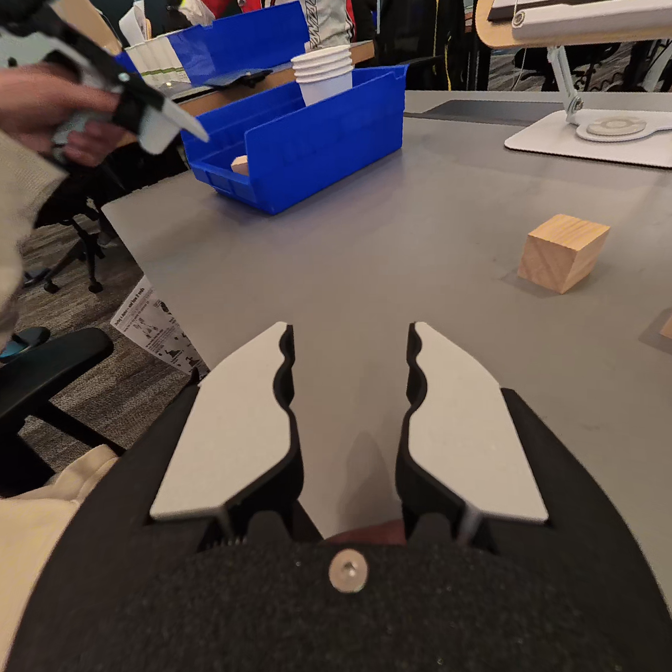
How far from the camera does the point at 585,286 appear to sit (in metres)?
0.24

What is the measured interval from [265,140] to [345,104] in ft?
0.42

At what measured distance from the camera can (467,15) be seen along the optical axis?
2285 mm

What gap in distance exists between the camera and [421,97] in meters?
0.76

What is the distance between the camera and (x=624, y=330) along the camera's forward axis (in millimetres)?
204

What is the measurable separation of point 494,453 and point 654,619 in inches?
1.28

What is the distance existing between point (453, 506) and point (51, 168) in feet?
1.57

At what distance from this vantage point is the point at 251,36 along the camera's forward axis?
80.6 cm

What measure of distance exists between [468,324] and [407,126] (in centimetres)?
55.1

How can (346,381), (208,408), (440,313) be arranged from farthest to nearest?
(440,313) → (346,381) → (208,408)

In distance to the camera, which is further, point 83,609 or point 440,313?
point 440,313

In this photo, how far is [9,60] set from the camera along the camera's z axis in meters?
1.23

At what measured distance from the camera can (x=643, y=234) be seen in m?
0.27

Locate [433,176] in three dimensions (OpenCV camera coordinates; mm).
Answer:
(135, -215, 439)

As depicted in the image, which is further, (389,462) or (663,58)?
(663,58)

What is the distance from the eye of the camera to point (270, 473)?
0.07 m

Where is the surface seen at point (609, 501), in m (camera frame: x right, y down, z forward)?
(0.054, 0.033, 0.059)

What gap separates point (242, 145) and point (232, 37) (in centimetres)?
43.4

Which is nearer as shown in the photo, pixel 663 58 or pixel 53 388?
pixel 53 388

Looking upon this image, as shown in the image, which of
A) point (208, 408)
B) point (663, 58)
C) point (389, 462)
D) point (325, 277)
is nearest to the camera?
point (208, 408)

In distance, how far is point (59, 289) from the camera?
2.21 metres

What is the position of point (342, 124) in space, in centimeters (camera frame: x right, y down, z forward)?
(1.1, -28.6, 45.0)

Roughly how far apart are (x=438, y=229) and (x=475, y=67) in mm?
1230
